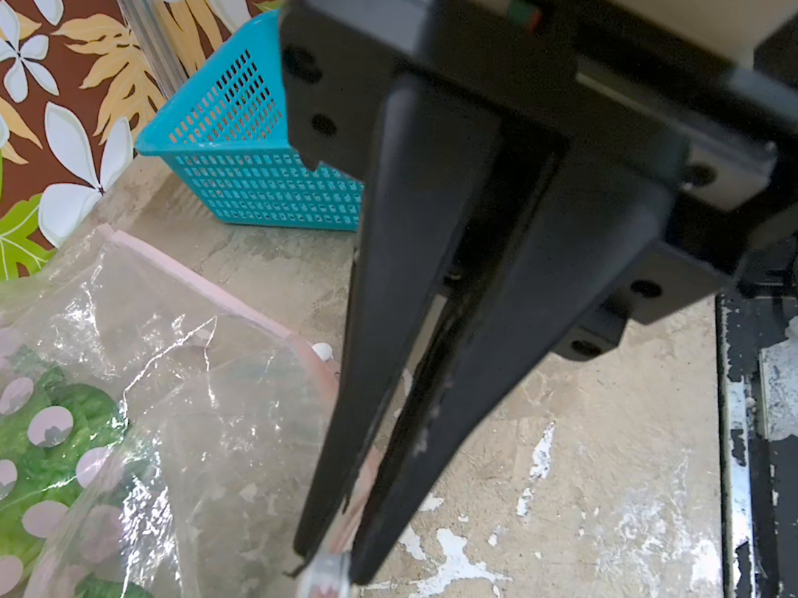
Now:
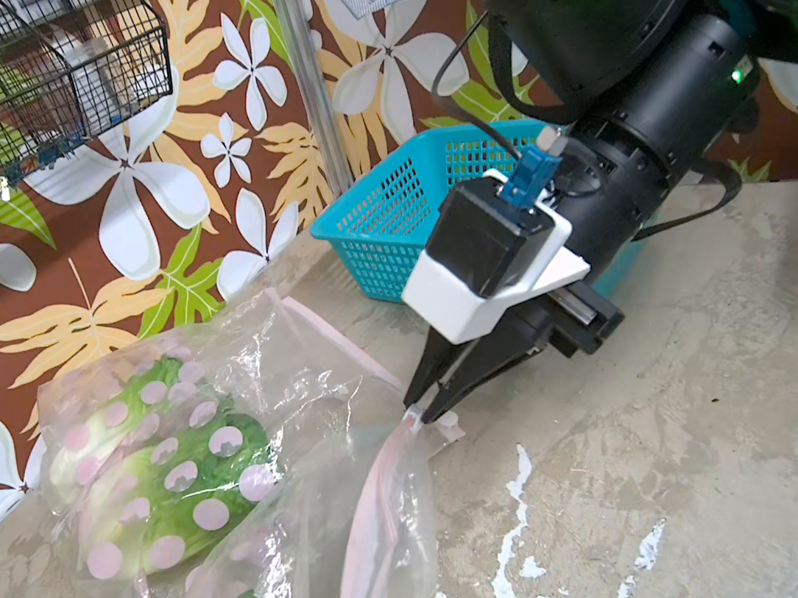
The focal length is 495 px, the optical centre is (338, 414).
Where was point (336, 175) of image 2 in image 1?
[169, 80]
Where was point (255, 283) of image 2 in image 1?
[89, 222]
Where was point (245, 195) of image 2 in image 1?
[54, 111]
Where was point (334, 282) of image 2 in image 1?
[182, 210]
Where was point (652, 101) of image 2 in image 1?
out of view
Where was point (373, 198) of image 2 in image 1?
[210, 102]
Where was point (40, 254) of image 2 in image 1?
out of view
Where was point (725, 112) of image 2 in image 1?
out of view
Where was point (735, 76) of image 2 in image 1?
out of view
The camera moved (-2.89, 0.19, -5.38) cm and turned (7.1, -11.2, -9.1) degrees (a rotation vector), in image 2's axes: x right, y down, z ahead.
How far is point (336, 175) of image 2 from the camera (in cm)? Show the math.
Same point in image 1: (169, 80)
Lens distortion: small, but non-square pixels can throw off triangulation
Estimated depth ≈ 94.2 cm
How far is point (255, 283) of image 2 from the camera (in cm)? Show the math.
Same point in image 1: (89, 222)
Lens distortion: small, but non-square pixels can throw off triangulation
Estimated depth ≈ 79.2 cm
